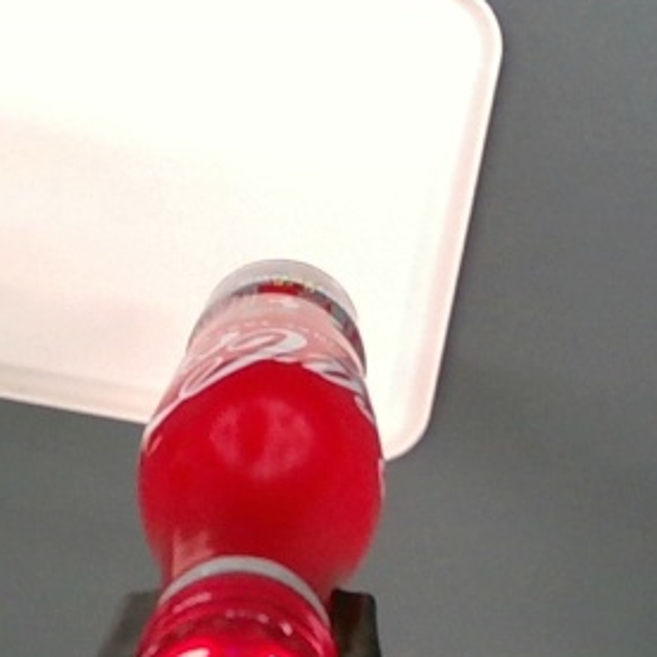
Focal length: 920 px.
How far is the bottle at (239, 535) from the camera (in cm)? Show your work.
Physical size ≈ 4.2 cm
Edges: (145, 531), (368, 542)
Apparent size = sqrt((368 - 145)^2 + (542 - 531)^2) = 223 px
Depth = focal length * physical size / apparent size = 920 * 4.2 / 223 = 17.3 cm
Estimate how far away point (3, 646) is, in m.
0.587
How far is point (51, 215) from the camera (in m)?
0.524
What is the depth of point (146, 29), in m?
0.498
